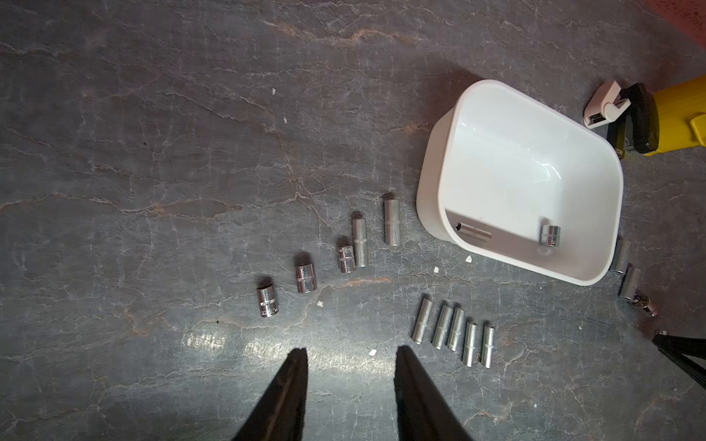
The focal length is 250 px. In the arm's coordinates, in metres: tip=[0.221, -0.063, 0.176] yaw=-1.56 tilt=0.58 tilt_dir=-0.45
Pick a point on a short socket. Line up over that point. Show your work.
Short socket: at (305, 270)
Where the gripper would land: (307, 281)
Gap right in the picture ≈ -0.002 m
Gap up in the picture ≈ 0.010 m
Picture right, in the arm's axes = (cos(yaw), sin(yaw)) = (cos(-1.56), sin(-1.56)) = (0.011, -1.000)
Picture up, in the arm's axes = (-sin(yaw), cos(yaw)) = (1.000, 0.011)
Move = gap right * picture right + gap up * picture up = -0.002 * (0.011, -1.000) + 0.010 * (1.000, 0.011) = (0.010, 0.002) m
Goal = tip + move = (0.221, -0.063) + (0.010, 0.002) = (0.231, -0.061) m
Distance to move = sqrt(0.010^2 + 0.002^2) = 0.010 m
Lined up to begin with (within 0.02 m)? 0.010 < 0.02, so yes
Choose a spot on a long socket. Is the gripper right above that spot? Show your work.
Long socket: at (423, 317)
Where the gripper would land: (307, 281)
Gap right in the picture ≈ 0.132 m
Gap up in the picture ≈ -0.047 m
Picture right, in the arm's axes = (cos(yaw), sin(yaw)) = (cos(-1.56), sin(-1.56)) = (0.011, -1.000)
Picture up, in the arm's axes = (-sin(yaw), cos(yaw)) = (1.000, 0.011)
Move = gap right * picture right + gap up * picture up = 0.132 * (0.011, -1.000) + (-0.047) * (1.000, 0.011) = (-0.046, -0.133) m
Goal = tip + move = (0.221, -0.063) + (-0.046, -0.133) = (0.175, -0.196) m
Distance to move = sqrt((-0.046)^2 + (-0.133)^2) = 0.141 m
Lined up (within 0.02 m)? 0.141 >= 0.02, so no
